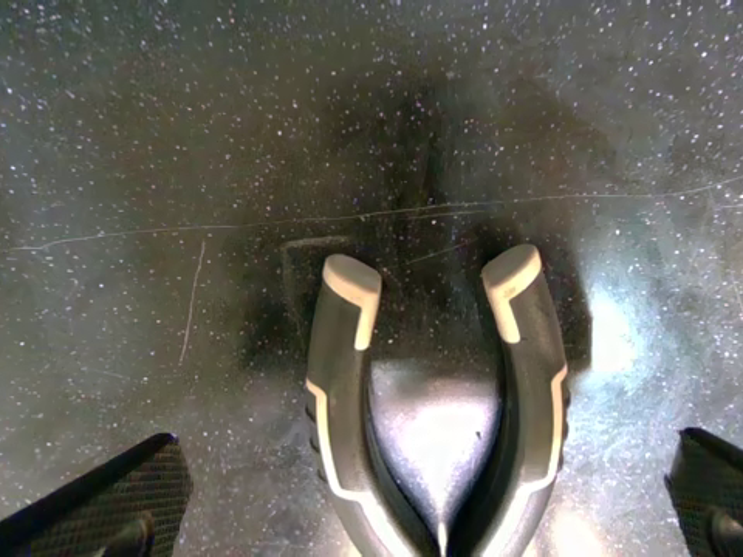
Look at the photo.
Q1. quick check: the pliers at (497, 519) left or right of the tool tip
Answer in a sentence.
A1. That's right.

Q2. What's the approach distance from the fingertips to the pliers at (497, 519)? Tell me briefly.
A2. Around 7 mm to go.

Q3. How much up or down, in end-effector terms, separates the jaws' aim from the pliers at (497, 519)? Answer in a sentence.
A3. I'd say 24 mm down.

